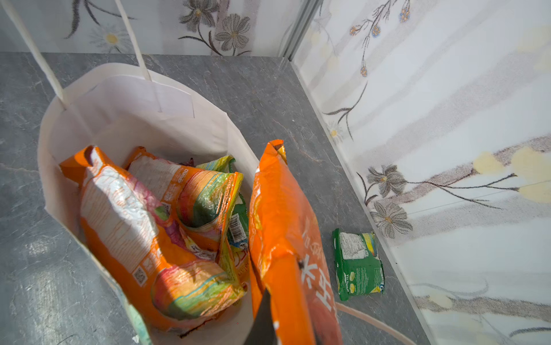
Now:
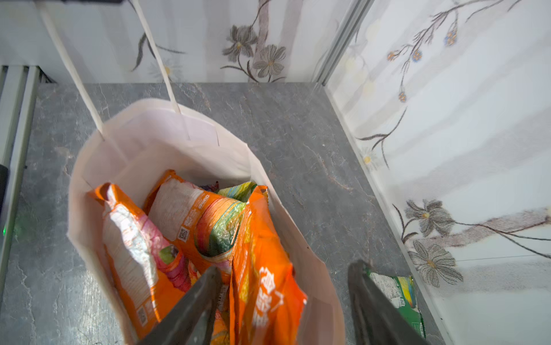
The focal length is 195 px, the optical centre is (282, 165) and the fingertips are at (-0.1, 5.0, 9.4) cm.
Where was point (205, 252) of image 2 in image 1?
[190, 223]
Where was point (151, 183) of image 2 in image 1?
[120, 161]
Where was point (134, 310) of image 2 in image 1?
[129, 275]
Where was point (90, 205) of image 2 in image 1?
[60, 181]
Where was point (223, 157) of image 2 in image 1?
[199, 130]
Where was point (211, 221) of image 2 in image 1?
[193, 193]
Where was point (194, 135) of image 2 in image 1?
[167, 106]
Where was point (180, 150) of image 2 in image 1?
[151, 124]
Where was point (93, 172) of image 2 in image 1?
[58, 146]
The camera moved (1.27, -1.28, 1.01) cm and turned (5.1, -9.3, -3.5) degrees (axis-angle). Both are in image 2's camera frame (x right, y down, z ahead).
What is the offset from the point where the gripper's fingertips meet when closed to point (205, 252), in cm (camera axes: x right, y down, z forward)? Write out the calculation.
Match in image 1: (190, 223)
Lens distortion: small, but non-square pixels can throw off triangulation
Depth ≈ 19.4 cm
Right of the camera ≈ -7.8 cm
Down from the camera ≈ 8.1 cm
From the fingertips = (right, down, depth) - fingertips = (-7.8, 8.1, 19.4) - (-0.1, 5.0, 9.4) = (-7.7, 3.1, 10.0) cm
Between the fingers? no
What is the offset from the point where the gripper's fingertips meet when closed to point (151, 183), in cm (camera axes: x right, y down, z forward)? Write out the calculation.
Match in image 1: (120, 161)
Lens distortion: small
Corrected for the turn = (120, 161) rotated by (-5.1, 9.3, 3.5) degrees = (167, 170)
Shift in x = 167 - 151 = 16 px
Pixels from centre = 167 - 282 = -115 px
Depth = (focal length × move right - pixels from centre × move ahead) / shift = (195 × 1.27 - (-115) × 1.01) / 16 = (247.65 - (-116.15)) / 16 = 363.8 / 16 = 22.7 cm
Right of the camera ≈ -15.3 cm
Down from the camera ≈ 1.9 cm
From the fingertips = (right, down, depth) - fingertips = (-15.3, 1.9, 22.7) - (-0.1, 5.0, 9.4) = (-15.2, -3.1, 13.3) cm
Between the fingers? no
